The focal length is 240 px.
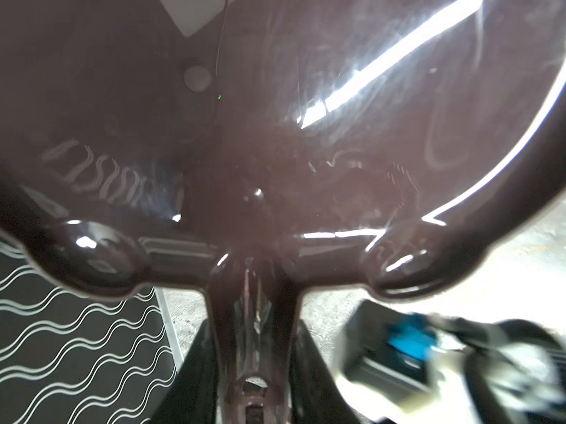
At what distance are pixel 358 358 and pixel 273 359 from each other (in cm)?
7.3

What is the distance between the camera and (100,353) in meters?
0.375

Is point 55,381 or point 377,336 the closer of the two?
point 377,336

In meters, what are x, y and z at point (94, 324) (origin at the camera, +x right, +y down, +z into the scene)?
(-0.325, 0.182, 0.382)

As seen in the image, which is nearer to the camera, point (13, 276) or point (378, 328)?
point (378, 328)

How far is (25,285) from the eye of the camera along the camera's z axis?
31.4cm

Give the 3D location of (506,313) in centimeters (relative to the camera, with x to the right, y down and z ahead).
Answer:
(26.9, 11.5, 32.8)

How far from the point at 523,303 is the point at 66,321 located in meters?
0.634

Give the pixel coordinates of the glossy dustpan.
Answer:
[254, 128]

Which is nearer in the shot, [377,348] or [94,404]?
[377,348]

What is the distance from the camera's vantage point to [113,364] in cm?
38.8

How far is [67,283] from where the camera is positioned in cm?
5.6

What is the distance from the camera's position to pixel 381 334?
0.137 meters

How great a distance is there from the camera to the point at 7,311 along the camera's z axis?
288mm

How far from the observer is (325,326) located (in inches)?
15.09

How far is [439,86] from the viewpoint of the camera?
6.1 cm

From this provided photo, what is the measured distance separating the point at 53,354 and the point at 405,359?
454 millimetres

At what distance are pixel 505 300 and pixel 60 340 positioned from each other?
2.011ft
